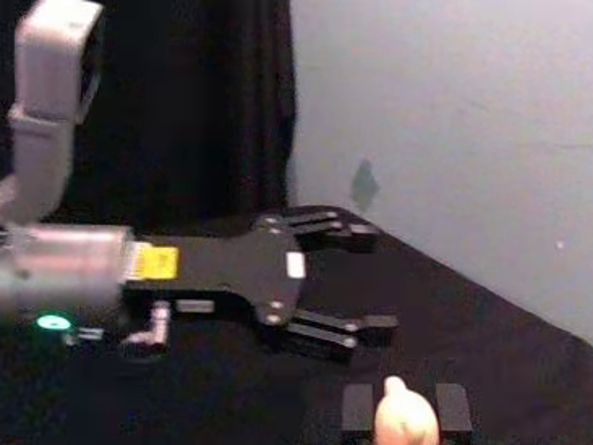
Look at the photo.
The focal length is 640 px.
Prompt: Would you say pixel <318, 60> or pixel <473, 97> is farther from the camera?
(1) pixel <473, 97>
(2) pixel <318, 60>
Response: (2) pixel <318, 60>

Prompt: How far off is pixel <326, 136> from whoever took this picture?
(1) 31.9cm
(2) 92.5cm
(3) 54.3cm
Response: (2) 92.5cm

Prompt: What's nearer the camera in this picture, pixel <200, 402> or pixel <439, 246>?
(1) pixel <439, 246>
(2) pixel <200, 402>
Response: (2) pixel <200, 402>

